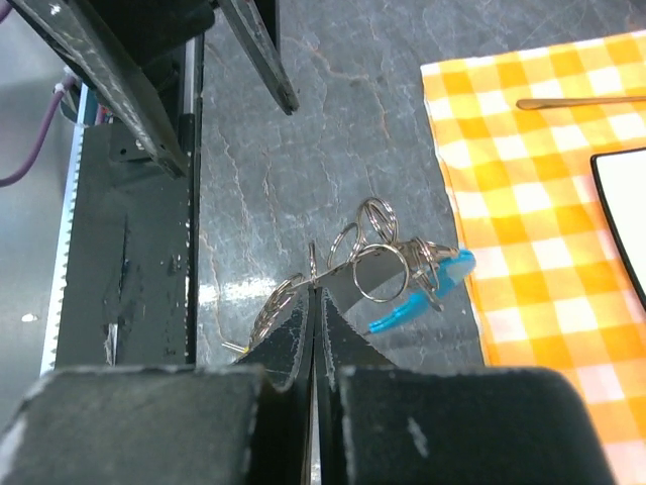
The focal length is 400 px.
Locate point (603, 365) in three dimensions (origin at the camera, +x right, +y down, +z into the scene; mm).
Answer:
(203, 88, 281)

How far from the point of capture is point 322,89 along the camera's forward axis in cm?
39.5

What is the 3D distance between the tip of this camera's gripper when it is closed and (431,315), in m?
0.189

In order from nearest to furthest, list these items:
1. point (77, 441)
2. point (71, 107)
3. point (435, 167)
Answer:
point (77, 441) < point (435, 167) < point (71, 107)

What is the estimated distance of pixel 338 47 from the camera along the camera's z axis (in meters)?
0.411

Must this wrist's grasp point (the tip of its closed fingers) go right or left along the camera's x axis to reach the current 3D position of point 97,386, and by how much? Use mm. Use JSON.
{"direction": "left", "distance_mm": 18}

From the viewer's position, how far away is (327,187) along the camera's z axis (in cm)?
35.8

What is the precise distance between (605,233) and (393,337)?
188 mm

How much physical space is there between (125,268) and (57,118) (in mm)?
201

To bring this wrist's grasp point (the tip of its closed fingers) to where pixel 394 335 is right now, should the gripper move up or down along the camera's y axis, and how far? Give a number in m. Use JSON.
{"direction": "down", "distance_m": 0.052}

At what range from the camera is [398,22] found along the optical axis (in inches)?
16.31

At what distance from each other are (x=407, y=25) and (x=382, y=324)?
0.319 m

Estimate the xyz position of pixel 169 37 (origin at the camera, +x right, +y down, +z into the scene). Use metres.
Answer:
(-0.064, -0.087, 0.165)

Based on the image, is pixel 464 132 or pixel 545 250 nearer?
pixel 545 250

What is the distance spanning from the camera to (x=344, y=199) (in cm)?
35.2

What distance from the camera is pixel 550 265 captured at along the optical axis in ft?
1.010

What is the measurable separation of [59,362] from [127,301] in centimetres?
7.2

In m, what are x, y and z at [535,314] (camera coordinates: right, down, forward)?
(0.162, 0.054, 0.297)

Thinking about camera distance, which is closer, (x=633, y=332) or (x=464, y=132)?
(x=633, y=332)

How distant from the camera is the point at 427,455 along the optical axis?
0.099 ft

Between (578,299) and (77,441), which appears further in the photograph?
(578,299)

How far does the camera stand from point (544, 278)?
1.000ft

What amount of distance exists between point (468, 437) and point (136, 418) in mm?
27

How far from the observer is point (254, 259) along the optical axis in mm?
343

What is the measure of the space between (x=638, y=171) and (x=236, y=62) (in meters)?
0.385

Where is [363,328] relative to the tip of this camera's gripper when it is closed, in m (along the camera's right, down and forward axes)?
(0.036, 0.047, 0.165)

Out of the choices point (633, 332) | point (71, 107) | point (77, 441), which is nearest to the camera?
point (77, 441)
